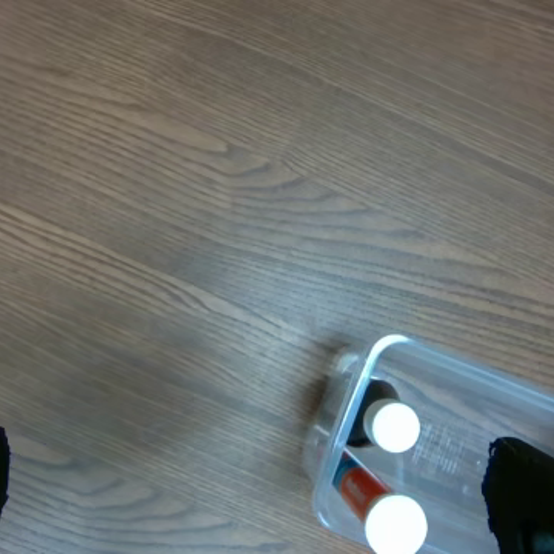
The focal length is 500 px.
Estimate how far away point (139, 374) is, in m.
0.398
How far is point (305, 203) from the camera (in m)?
0.426
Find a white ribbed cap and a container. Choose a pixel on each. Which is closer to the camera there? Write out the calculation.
White ribbed cap: at (394, 525), depth ~ 27.1 cm
Container: at (477, 407), depth ~ 42.5 cm
Comparison: 27.1 < 42.5
Closer: white ribbed cap
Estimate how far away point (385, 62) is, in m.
0.447
